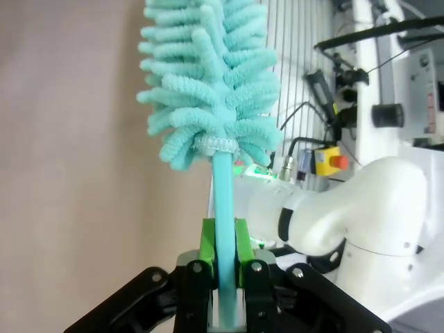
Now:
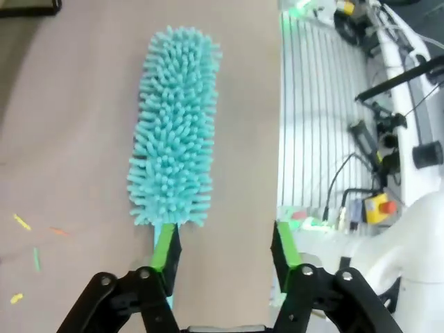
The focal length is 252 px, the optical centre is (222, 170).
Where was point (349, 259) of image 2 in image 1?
[291, 211]
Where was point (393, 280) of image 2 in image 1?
[338, 241]
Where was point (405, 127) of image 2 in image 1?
[366, 83]
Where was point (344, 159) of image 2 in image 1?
[296, 106]
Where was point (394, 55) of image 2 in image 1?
[365, 11]
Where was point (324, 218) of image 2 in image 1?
[268, 166]
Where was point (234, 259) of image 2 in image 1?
[163, 207]
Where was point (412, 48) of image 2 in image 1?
[386, 9]
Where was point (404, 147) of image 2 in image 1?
[363, 103]
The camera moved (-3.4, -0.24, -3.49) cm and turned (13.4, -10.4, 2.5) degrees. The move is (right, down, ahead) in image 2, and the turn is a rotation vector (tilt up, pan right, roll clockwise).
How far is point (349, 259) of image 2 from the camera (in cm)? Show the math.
Match in image 1: (291, 211)
Lens distortion: too large to triangulate
Depth ≈ 38.8 cm
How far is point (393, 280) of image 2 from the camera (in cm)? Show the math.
Match in image 1: (338, 241)
Lens distortion: too large to triangulate
Depth ≈ 32.0 cm
